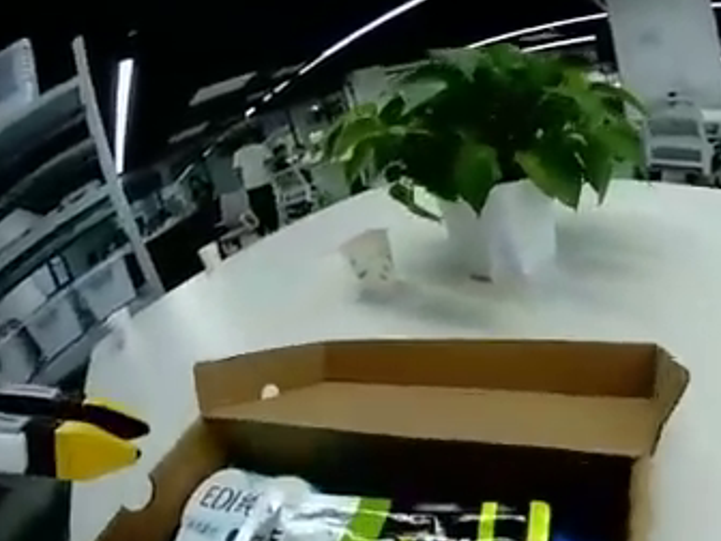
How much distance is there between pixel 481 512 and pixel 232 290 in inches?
36.57

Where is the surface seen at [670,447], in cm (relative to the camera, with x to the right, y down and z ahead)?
(19.8, 10.6, 22.5)

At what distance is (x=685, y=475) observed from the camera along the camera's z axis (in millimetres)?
200

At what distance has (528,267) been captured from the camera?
54.7 cm

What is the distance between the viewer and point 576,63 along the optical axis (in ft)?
1.464

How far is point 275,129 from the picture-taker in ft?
19.800

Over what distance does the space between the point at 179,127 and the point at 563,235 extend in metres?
6.041

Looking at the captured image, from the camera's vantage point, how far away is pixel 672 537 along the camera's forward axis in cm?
16.7

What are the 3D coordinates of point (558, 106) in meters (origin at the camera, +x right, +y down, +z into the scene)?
(0.204, -0.196, 0.454)

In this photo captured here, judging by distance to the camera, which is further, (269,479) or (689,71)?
(689,71)

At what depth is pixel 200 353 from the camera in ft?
2.360

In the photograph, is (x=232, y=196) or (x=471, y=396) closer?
(x=471, y=396)

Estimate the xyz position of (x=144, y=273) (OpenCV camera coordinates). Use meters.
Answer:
(-0.991, -0.046, 1.928)

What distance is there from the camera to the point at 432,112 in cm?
49.0

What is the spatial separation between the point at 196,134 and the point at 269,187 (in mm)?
1516

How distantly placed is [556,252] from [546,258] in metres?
0.050

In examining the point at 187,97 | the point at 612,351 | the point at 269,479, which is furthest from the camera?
the point at 187,97

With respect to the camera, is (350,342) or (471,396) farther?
(350,342)

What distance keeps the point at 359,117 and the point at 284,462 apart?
411 millimetres

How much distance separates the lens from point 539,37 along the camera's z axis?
16.791 ft

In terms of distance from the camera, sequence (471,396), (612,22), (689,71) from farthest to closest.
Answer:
1. (612,22)
2. (689,71)
3. (471,396)

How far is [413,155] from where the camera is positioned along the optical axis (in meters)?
0.523

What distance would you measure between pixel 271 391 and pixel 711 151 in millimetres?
3074
